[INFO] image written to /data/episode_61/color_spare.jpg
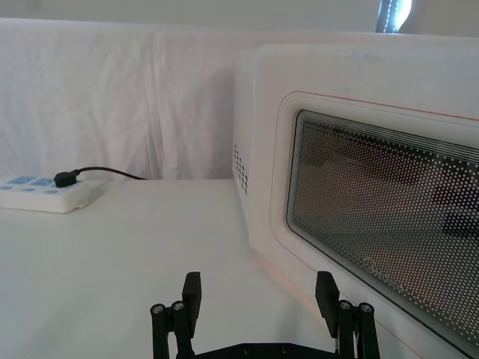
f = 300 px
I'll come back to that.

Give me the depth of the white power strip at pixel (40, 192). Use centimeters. 47.6cm
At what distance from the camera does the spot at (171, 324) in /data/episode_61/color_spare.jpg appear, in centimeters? 15.0cm
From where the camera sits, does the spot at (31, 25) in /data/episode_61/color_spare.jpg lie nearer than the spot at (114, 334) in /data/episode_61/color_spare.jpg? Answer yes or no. No
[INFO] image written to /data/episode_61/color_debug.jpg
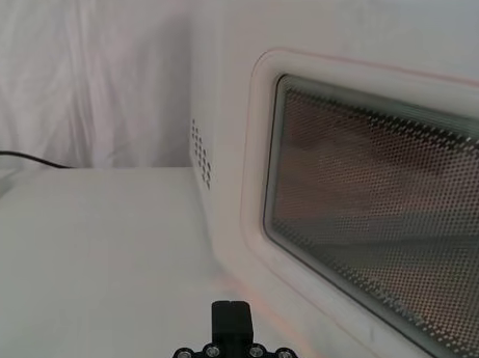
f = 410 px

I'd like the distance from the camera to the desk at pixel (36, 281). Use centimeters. 36.1cm
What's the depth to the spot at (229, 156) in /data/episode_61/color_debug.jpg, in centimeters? 33.8cm
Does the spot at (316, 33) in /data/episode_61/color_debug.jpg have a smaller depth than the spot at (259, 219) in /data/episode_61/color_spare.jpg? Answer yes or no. Yes
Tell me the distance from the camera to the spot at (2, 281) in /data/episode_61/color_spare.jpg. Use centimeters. 32.8cm
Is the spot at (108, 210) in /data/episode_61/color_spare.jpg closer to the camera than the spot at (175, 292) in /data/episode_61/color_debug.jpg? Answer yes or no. No
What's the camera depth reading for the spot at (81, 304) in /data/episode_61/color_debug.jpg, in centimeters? 33.9cm
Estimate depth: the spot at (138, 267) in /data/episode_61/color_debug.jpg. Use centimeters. 39.2cm
